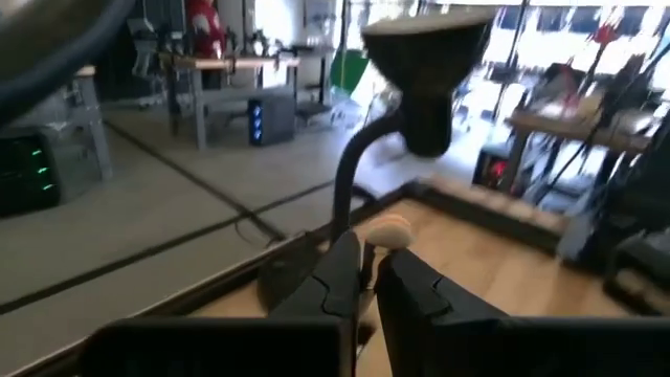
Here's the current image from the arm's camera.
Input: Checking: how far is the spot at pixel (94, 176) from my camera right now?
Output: The camera sees the spot at pixel (94, 176) at a depth of 2.65 meters.
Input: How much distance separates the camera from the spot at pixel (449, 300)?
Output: Along the camera's viewing axis, the spot at pixel (449, 300) is 0.06 meters out.
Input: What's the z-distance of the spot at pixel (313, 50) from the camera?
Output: From the lens, the spot at pixel (313, 50) is about 3.75 meters away.
